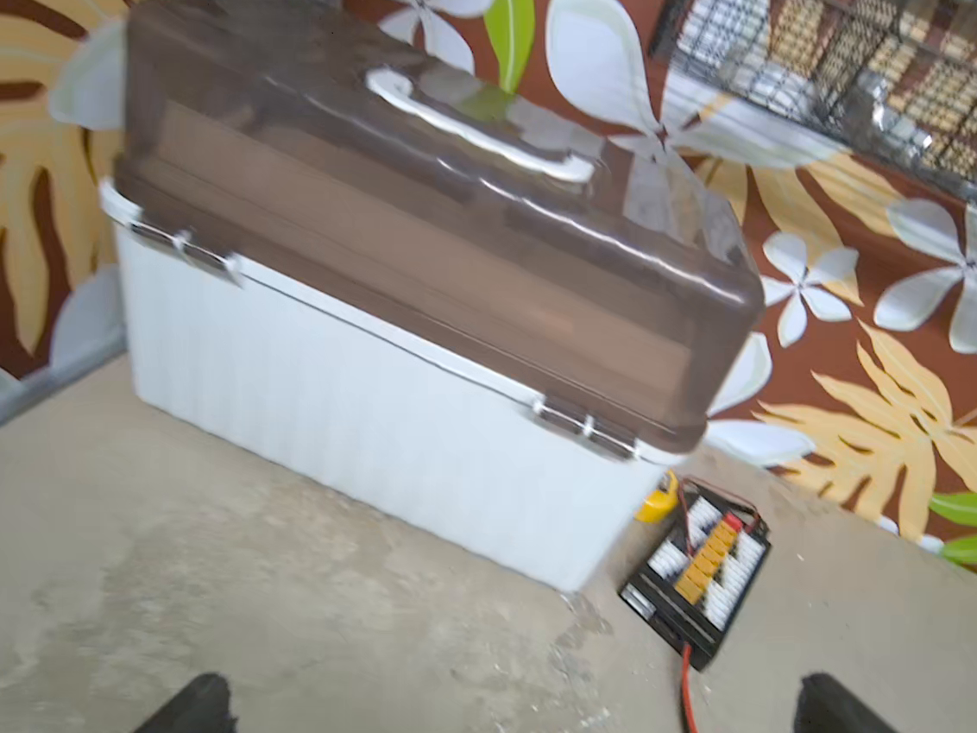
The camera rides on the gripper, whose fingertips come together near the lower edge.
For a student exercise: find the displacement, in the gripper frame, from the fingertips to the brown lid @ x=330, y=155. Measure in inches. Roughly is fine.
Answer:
Relative to the jaws and in their own frame, the brown lid is 3 inches to the left, 2 inches up and 8 inches forward.
